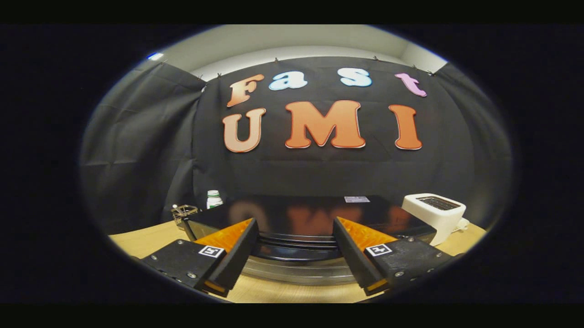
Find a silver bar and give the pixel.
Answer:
(296, 272)

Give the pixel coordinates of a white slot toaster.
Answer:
(435, 212)

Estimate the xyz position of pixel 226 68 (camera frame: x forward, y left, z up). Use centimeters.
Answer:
(85.2, 57.5, 97.3)

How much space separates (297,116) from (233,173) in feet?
1.618

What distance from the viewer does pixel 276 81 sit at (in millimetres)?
719

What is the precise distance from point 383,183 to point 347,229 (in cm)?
60.6

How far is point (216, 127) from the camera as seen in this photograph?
2.628 feet

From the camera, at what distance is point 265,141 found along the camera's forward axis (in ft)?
2.422

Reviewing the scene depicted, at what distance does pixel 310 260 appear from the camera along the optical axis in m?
0.112

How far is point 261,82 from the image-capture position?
29.39 inches

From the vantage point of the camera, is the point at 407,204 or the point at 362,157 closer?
the point at 407,204

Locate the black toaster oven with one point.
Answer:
(310, 212)

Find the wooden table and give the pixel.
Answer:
(137,241)

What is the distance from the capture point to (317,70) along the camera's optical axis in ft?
2.160

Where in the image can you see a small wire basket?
(184,212)

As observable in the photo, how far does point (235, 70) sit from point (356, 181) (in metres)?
1.220

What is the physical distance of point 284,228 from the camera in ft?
0.544

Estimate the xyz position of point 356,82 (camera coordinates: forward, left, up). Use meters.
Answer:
(0.610, -0.321, 0.535)

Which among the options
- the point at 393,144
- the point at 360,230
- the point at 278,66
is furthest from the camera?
the point at 278,66

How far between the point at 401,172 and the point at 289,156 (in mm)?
557

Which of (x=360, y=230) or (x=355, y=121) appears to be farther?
(x=355, y=121)

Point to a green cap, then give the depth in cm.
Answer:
(213, 198), 39.0 cm

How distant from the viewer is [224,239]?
0.096 meters
